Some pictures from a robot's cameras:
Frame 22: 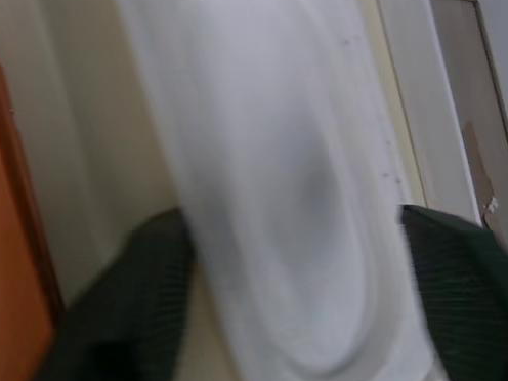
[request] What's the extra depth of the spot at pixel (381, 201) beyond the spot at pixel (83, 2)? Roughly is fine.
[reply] The spot at pixel (381, 201) is farther by 2 inches.
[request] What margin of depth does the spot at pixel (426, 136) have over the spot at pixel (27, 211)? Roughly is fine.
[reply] Looks like 3 inches.
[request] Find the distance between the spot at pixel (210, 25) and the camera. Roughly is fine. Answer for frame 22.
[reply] Around 4 inches.
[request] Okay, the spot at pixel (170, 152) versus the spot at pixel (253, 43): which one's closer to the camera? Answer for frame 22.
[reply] The spot at pixel (170, 152) is closer to the camera.
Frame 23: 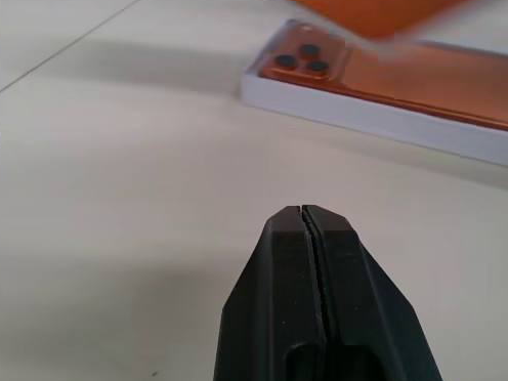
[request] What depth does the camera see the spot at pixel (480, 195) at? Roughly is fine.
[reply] I'd estimate 8 inches.
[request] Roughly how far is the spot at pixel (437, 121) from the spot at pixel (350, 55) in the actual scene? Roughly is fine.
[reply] Approximately 3 inches.
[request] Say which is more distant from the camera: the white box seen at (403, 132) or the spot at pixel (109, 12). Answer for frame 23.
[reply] The spot at pixel (109, 12) is more distant.
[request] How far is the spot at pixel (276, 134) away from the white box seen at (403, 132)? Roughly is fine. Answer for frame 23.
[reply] 3 inches
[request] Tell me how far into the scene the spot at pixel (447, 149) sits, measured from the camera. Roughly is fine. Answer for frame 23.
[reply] Maybe 9 inches.
